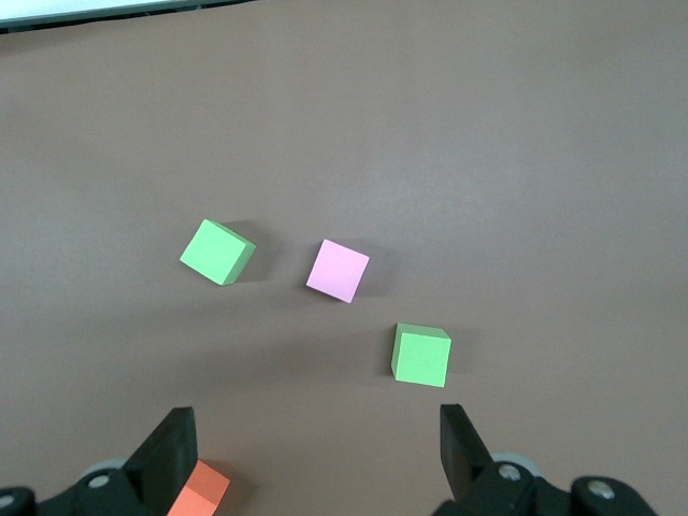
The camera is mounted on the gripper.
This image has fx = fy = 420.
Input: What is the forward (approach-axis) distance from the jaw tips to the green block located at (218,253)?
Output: Depth-wise, along the approach, the green block located at (218,253) lies in front of the fingers by 34.4 cm.
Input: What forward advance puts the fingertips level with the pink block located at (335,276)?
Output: In the gripper's forward direction, the gap from the tips to the pink block located at (335,276) measures 33.7 cm.
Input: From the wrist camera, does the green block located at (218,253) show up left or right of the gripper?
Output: With respect to the fingers, the green block located at (218,253) is located on the left.
